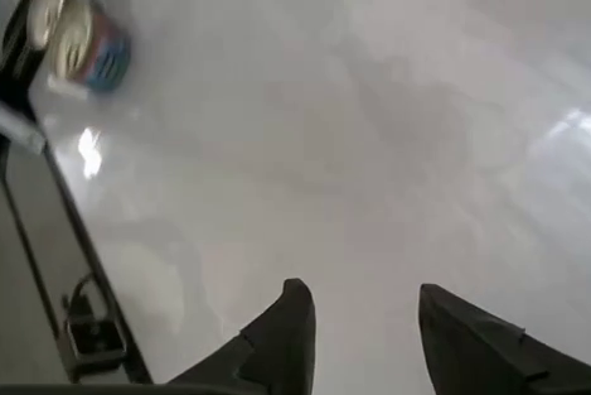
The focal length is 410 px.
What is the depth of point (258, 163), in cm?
32.0
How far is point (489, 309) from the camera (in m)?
0.219
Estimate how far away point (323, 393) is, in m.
0.269
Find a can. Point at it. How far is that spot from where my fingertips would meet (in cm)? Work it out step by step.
Where the fingertips would meet: pixel (370, 299), depth ≈ 10.9 cm
Can: pixel (92, 43), depth ≈ 40.3 cm
Ahead = object depth - fingertip depth = 40.3 - 10.9 = 29.4 cm
Right of the fingertips ≈ -24.9 cm
Down from the fingertips ≈ -20.5 cm
Straight-line distance = sqrt(ahead^2 + right^2 + down^2) = sqrt(29.4^2 + (-24.9)^2 + (-20.5)^2) = 43.6 cm
